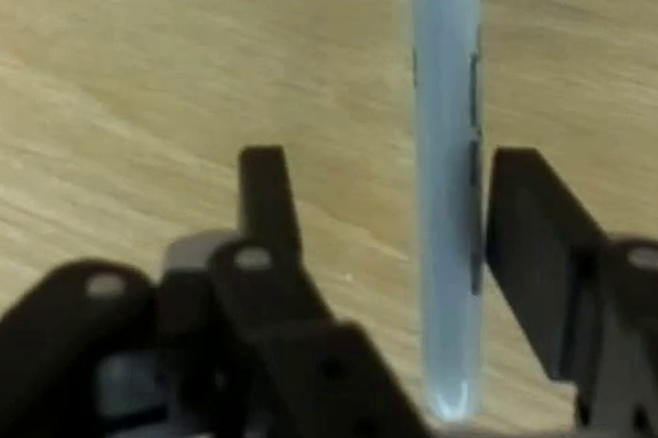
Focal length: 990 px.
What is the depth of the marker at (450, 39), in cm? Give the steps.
Actual size ≈ 1.1 cm
Opposite edges: (412, 40), (478, 39)
Size in the image = √((478 − 412)² + (40 − 39)²) = 66 px
Distance from the camera = focal length × actual size / size in the image = 990 × 1.1 / 66 = 16.5 cm
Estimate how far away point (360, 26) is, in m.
0.203
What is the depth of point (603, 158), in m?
0.193
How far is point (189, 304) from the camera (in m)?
0.124
